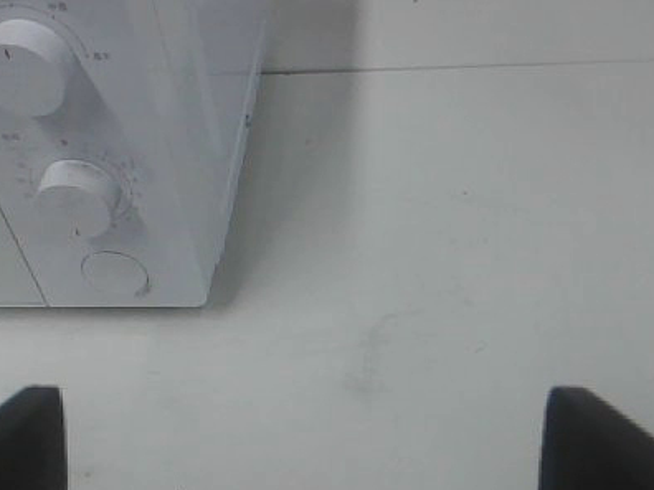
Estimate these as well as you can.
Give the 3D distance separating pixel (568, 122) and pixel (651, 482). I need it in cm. 50.7
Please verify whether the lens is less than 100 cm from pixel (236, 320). Yes.
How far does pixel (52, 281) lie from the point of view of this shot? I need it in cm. 44.9
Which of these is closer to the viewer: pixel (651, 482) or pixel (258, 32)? pixel (651, 482)
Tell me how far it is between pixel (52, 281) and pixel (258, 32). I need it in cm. 25.6
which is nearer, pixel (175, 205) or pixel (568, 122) pixel (175, 205)
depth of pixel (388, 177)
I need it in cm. 54.4
